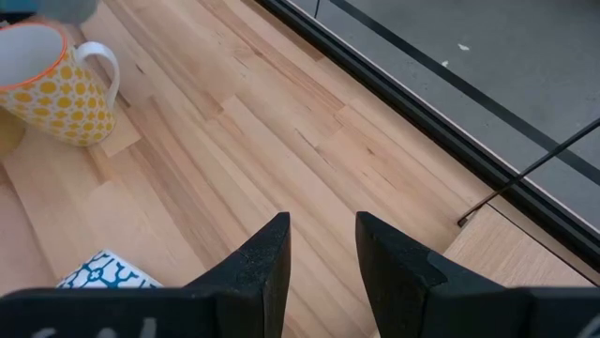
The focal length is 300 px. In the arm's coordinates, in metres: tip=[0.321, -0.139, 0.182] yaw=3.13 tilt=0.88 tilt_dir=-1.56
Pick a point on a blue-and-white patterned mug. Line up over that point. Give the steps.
Blue-and-white patterned mug: at (107, 272)
Spot straight below the gripper: (316, 297)
Offset right in the picture ≈ -0.151 m
Offset up in the picture ≈ 0.006 m
Picture right, in the arm's axes = (cos(yaw), sin(yaw)) = (cos(3.13), sin(3.13)) = (-1.000, 0.012)
Picture up, in the arm's axes = (-sin(yaw), cos(yaw)) = (-0.012, -1.000)
Move = offset right × picture right + offset up × picture up = -0.151 × (-1.000, 0.012) + 0.006 × (-0.012, -1.000) = (0.151, -0.008) m
Goal = tip + move = (0.321, -0.139) + (0.151, -0.008) = (0.472, -0.147) m
Length of the move = √(0.151² + (-0.008)²) = 0.151 m
Lined up before the move (within 0.02 m)? 0.151 ≥ 0.02, so no
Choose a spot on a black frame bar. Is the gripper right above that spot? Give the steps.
Black frame bar: at (547, 212)
Spot straight below the gripper: (316, 297)
Offset right in the picture ≈ 0.227 m
Offset up in the picture ≈ 0.074 m
Picture right, in the arm's axes = (cos(yaw), sin(yaw)) = (cos(3.13), sin(3.13)) = (-1.000, 0.012)
Picture up, in the arm's axes = (-sin(yaw), cos(yaw)) = (-0.012, -1.000)
Move = offset right × picture right + offset up × picture up = 0.227 × (-1.000, 0.012) + 0.074 × (-0.012, -1.000) = (-0.228, -0.071) m
Goal = tip + move = (0.321, -0.139) + (-0.228, -0.071) = (0.093, -0.210) m
Length of the move = √((-0.228)² + (-0.071)²) = 0.239 m
Lined up (within 0.02 m)? 0.239 ≥ 0.02, so no
